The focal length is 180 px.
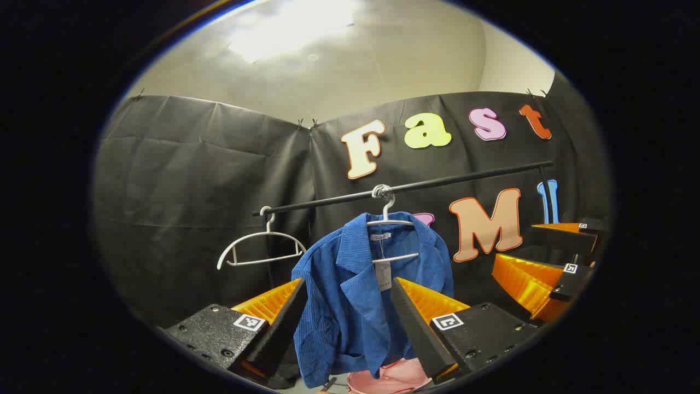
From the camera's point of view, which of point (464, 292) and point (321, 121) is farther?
point (321, 121)

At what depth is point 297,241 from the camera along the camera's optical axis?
0.603 meters

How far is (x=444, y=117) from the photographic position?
0.697 metres

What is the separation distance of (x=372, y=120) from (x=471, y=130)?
55.3 cm

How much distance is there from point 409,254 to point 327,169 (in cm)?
76.1

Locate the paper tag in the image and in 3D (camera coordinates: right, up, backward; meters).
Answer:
[384,275], at (0.080, -0.195, -0.360)

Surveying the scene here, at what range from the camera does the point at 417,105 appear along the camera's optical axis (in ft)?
2.547

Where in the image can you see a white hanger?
[389, 221]

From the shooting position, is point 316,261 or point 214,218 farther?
point 214,218

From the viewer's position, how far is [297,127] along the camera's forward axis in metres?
1.081

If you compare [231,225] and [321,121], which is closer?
[231,225]

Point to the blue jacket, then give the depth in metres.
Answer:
[355,290], 0.261 metres

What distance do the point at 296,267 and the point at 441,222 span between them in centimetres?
57.6

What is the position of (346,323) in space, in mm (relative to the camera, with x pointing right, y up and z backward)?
(-6, -292, -279)

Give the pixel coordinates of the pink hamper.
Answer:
(391,377)

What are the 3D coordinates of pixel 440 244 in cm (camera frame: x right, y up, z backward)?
(23.2, -12.8, -38.9)

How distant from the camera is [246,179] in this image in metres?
0.688

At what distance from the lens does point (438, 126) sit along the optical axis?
69.6 cm

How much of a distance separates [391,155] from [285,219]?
2.061 feet

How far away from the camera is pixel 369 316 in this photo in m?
0.233

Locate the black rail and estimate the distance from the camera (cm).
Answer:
(405, 187), 37.6 cm

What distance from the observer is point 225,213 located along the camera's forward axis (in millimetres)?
559
